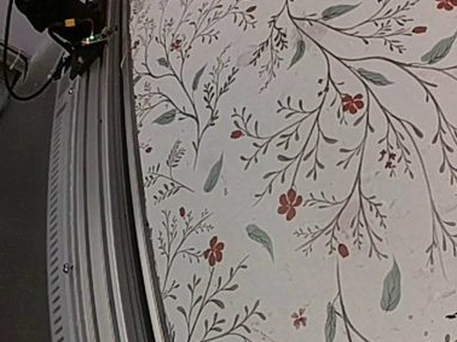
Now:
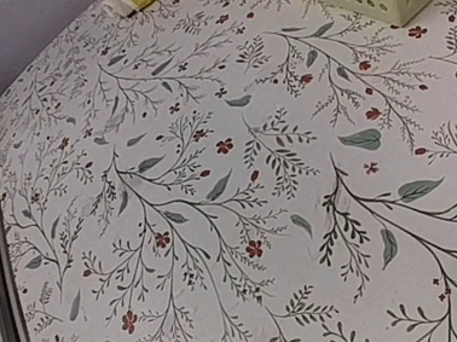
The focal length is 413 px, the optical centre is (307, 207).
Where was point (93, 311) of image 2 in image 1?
[238, 183]
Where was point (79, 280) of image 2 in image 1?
[224, 143]
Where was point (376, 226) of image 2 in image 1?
out of view
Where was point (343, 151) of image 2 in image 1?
out of view
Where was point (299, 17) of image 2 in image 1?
out of view
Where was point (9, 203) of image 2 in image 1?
[141, 51]
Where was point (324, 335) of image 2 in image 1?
out of view
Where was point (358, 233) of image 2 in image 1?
out of view
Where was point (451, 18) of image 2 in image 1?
out of view
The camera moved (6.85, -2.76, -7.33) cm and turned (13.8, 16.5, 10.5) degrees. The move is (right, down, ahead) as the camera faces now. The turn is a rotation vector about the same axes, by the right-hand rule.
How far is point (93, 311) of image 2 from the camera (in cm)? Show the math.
Same point in image 1: (238, 183)
Lens distortion: too large to triangulate
Depth by eye: about 32.1 cm
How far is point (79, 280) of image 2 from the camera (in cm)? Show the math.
Same point in image 1: (224, 143)
Lens distortion: too large to triangulate
Depth by eye: about 34.1 cm
